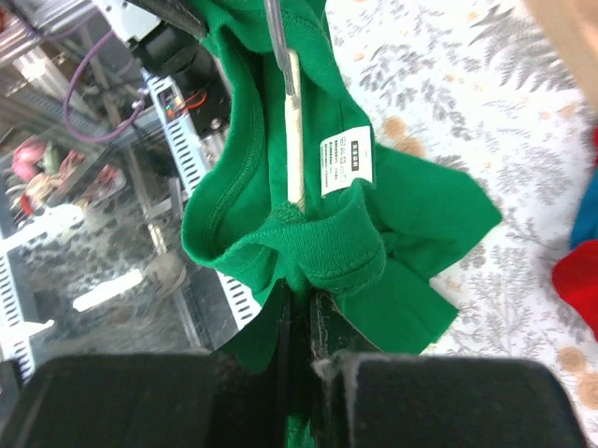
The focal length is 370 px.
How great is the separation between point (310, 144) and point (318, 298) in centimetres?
9.9

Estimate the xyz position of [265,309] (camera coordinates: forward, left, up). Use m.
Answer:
(0.099, 0.010, -0.022)

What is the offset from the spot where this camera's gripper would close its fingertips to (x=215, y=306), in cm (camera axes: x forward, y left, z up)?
(37.4, 12.4, -9.4)

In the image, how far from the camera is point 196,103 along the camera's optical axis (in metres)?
0.56

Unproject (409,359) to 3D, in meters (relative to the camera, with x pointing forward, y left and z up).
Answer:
(0.034, -0.010, -0.012)

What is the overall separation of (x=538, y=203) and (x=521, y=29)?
0.24 m

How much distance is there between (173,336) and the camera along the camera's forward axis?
53.0cm

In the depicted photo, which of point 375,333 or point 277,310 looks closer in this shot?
point 277,310

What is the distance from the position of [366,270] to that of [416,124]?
16.91 inches

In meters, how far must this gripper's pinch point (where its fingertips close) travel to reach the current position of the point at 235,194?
0.08

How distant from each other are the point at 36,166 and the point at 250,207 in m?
0.60

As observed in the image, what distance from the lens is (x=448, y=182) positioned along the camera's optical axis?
1.518 feet

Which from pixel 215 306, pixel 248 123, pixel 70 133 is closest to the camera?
pixel 248 123

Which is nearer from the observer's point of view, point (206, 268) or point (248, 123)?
point (248, 123)

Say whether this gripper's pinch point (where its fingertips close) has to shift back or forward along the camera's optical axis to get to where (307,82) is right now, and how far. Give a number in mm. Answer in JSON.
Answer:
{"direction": "forward", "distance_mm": 24}

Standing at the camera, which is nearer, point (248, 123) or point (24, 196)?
point (248, 123)

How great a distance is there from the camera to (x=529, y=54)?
0.48m

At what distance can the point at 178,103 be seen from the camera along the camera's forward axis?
1.906 feet

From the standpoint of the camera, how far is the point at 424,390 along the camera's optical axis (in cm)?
3.2

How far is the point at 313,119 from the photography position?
0.18m

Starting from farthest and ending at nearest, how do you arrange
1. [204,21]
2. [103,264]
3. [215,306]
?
1. [103,264]
2. [215,306]
3. [204,21]

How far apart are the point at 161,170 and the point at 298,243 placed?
1.681 ft

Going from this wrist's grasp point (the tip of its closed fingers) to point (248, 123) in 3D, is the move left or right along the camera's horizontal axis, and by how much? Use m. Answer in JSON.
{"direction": "left", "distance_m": 0.027}

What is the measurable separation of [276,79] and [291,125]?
0.04 metres

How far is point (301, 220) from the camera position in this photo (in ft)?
0.41

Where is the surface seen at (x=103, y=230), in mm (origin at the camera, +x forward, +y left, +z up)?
(579, 317, -3)

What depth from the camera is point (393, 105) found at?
1.675 ft
